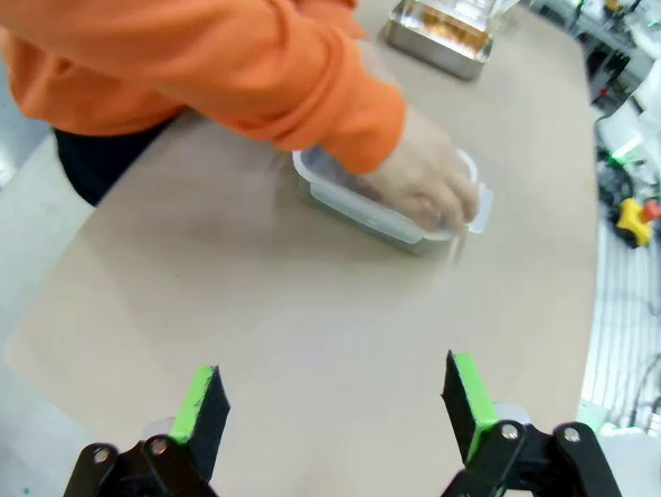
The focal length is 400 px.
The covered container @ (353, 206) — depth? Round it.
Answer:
42 cm
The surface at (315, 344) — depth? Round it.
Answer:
38 cm
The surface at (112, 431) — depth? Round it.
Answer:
30 cm
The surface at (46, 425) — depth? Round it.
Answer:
94 cm
